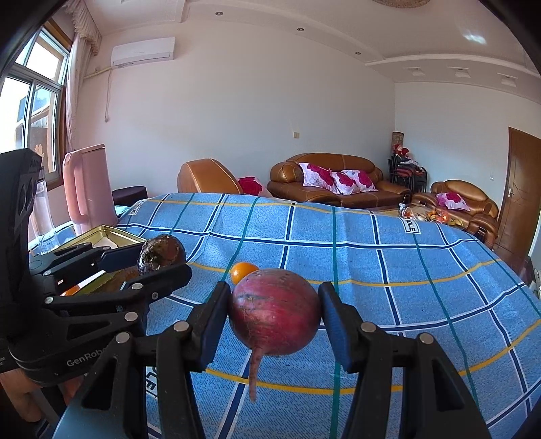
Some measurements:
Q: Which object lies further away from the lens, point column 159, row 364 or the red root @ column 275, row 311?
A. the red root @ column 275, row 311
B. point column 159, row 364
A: A.
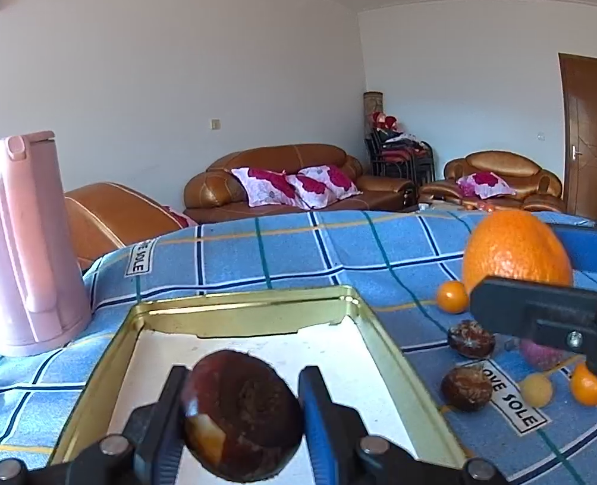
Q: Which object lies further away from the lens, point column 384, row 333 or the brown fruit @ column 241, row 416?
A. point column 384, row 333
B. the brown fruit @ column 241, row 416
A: A.
